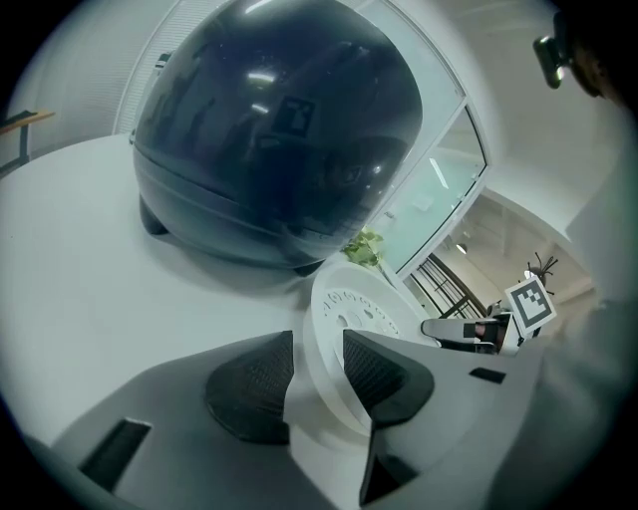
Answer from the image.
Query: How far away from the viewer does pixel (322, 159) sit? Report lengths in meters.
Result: It's roughly 0.071 meters from the lens.
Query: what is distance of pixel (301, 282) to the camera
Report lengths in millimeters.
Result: It's roughly 192 millimeters from the lens.
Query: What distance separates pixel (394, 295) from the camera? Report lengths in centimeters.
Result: Roughly 21.3 centimeters.
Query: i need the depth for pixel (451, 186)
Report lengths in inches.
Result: About 48.3 inches from the camera.
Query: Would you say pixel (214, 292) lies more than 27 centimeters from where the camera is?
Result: no
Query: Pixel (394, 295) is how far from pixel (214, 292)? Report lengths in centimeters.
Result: The distance is about 23.0 centimeters.
